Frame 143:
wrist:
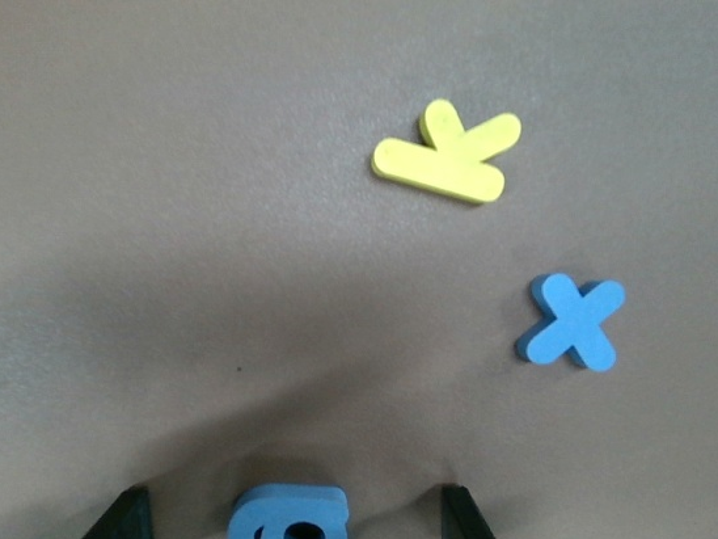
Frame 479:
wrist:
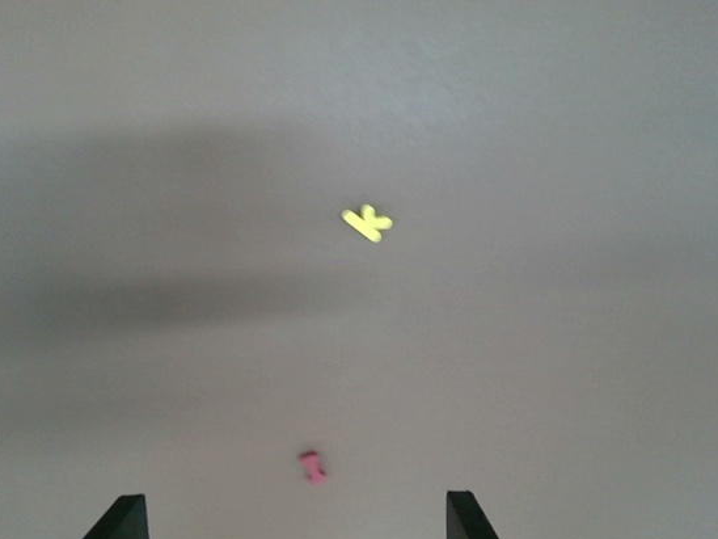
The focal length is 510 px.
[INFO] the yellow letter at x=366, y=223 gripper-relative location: right by 4.1 cm, then up by 10.5 cm, then forward by 24.6 cm
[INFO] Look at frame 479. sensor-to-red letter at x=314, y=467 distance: 47.5 cm
